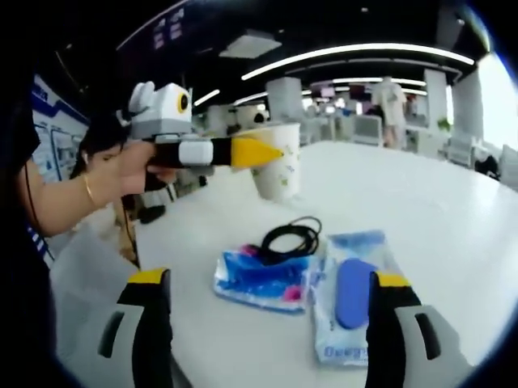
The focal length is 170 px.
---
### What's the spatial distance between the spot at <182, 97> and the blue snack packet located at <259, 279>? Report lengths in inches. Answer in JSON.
{"answer_in": 10.3}

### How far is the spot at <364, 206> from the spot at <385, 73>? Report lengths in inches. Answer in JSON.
{"answer_in": 222.2}

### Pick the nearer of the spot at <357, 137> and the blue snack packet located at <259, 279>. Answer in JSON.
{"answer": "blue snack packet located at <259, 279>"}

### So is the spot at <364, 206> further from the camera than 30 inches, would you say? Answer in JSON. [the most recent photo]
{"answer": false}

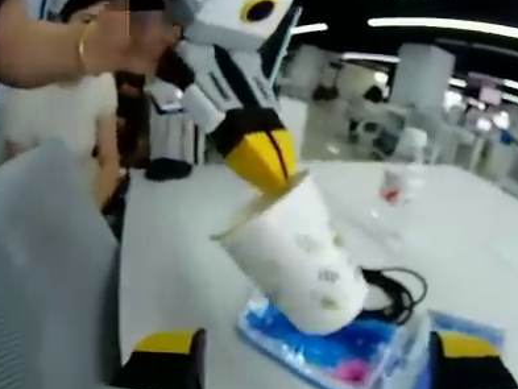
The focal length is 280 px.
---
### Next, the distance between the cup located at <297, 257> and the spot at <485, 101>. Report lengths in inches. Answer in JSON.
{"answer_in": 145.2}

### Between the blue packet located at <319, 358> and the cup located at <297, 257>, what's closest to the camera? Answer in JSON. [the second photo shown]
{"answer": "cup"}

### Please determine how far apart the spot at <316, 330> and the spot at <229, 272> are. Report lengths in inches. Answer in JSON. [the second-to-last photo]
{"answer_in": 5.9}

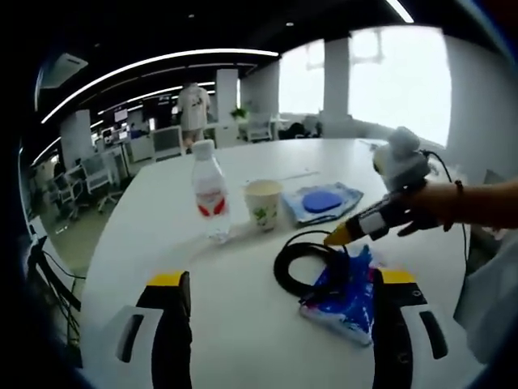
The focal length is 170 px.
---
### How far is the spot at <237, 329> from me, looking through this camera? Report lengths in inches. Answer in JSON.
{"answer_in": 6.3}

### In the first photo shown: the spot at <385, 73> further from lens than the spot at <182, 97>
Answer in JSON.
{"answer": true}

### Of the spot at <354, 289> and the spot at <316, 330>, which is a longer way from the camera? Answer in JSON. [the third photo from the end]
{"answer": "spot at <354, 289>"}

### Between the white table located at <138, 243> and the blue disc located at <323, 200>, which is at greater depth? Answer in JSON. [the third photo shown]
{"answer": "blue disc"}

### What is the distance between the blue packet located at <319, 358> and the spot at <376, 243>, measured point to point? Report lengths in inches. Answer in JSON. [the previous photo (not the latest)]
{"answer_in": 9.3}

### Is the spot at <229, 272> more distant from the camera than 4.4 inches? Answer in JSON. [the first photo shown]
{"answer": true}

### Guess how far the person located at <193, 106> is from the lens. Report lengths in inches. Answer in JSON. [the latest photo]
{"answer_in": 79.2}

